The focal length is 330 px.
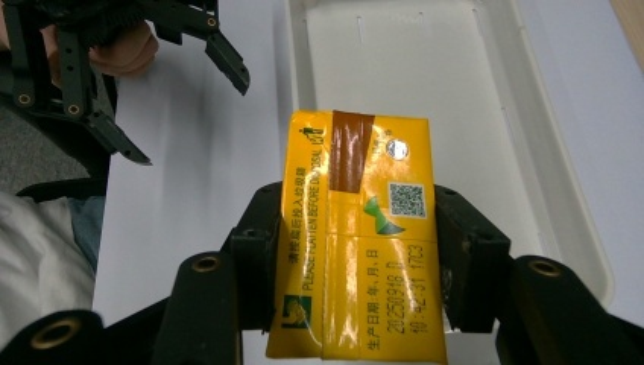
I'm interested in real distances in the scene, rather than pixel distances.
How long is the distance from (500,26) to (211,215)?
0.32 metres

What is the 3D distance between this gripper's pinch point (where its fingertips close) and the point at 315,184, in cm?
2.7

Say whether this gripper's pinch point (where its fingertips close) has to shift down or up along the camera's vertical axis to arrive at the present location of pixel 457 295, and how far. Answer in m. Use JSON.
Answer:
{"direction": "down", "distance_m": 0.019}

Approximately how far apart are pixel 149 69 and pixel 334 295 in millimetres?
331

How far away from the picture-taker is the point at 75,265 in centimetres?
34.1

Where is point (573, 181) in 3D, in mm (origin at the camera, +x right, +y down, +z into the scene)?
(183, -1, 239)

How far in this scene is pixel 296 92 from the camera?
0.884 ft

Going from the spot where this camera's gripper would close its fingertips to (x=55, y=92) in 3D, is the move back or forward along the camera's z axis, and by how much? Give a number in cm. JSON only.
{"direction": "forward", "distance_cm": 8.2}

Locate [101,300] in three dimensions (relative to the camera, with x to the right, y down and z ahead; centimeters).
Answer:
(-17.1, 9.1, 25.3)

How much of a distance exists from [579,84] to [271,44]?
0.30 m

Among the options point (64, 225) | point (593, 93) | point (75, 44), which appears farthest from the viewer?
point (64, 225)

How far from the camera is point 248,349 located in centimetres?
24.1

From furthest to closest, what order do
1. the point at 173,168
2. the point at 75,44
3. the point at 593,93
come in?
the point at 593,93 > the point at 173,168 > the point at 75,44

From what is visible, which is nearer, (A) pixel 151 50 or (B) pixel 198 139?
(A) pixel 151 50

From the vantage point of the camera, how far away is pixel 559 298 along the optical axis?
5.7cm

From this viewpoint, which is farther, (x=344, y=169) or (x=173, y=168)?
(x=173, y=168)

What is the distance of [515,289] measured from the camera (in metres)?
0.07

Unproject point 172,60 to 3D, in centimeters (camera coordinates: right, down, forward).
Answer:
(-14.9, -12.2, 32.8)

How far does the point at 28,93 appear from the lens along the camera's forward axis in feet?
0.59

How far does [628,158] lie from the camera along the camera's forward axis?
0.945 ft

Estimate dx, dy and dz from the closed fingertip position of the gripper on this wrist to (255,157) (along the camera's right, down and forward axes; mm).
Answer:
(-67, -29, 180)

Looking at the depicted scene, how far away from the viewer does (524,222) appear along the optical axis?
26.7 centimetres

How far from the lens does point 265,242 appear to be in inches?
2.77

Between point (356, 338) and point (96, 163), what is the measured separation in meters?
0.59

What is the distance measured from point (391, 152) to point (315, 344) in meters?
0.05

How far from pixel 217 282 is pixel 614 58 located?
427mm

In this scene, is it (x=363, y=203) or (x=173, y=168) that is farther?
(x=173, y=168)
